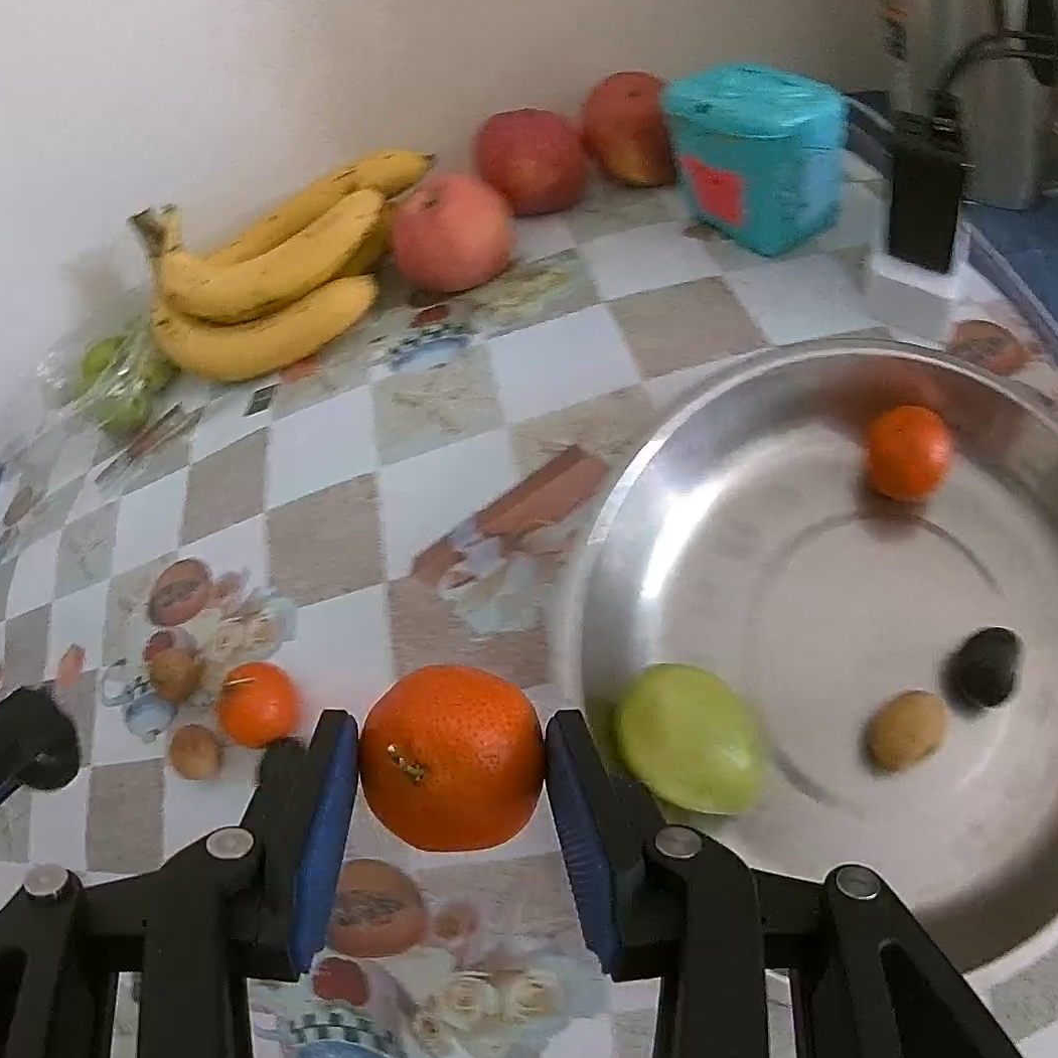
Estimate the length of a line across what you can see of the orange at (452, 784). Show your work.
Real size ≈ 3.8 cm
Endpoints: (452, 664), (452, 852)
Size in the image = 852 − 664 = 188 px
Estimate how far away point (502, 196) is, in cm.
33.2
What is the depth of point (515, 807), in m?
0.113
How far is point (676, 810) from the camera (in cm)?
17.6
